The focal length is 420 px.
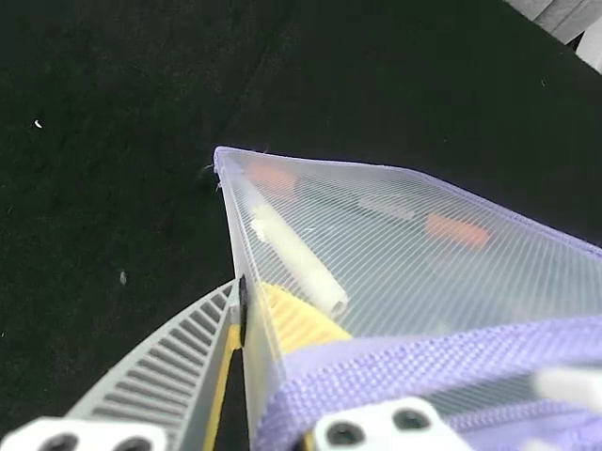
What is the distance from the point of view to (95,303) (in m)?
0.258

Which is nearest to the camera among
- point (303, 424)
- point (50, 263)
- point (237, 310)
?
point (303, 424)

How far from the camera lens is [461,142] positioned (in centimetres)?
31.2

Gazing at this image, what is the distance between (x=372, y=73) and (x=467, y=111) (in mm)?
76

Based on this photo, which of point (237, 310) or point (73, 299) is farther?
point (73, 299)

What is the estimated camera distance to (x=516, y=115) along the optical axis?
12.64 inches

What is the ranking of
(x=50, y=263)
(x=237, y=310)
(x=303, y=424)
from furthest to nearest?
(x=50, y=263)
(x=237, y=310)
(x=303, y=424)

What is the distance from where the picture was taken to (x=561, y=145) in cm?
33.5

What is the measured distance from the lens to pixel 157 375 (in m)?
0.093

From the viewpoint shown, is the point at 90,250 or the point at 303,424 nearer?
the point at 303,424

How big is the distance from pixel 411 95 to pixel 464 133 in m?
0.050

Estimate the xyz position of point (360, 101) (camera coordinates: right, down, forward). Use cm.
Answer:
(4.1, -8.5, 29.3)

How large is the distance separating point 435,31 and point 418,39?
0.049ft

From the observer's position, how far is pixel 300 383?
8.6 centimetres

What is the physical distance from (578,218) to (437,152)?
0.138 meters

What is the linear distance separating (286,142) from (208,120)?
0.052 m

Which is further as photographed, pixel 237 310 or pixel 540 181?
pixel 540 181

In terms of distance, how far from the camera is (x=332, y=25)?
28.6cm

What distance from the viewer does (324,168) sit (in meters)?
0.280

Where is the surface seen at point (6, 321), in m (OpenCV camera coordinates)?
(-0.171, 0.056, 0.246)

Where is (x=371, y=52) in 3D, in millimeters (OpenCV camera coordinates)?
(48, -119, 292)

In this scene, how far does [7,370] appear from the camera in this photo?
246 mm

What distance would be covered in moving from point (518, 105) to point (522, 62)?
0.104 feet
